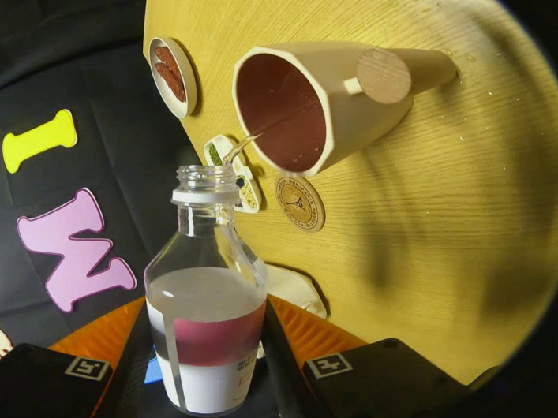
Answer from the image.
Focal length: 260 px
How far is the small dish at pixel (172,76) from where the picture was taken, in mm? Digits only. 440
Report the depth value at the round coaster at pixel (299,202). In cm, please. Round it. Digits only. 36
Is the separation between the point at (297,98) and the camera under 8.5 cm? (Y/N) N.
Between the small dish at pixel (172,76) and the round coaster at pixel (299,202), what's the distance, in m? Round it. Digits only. 0.40
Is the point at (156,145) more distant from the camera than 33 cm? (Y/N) Y.
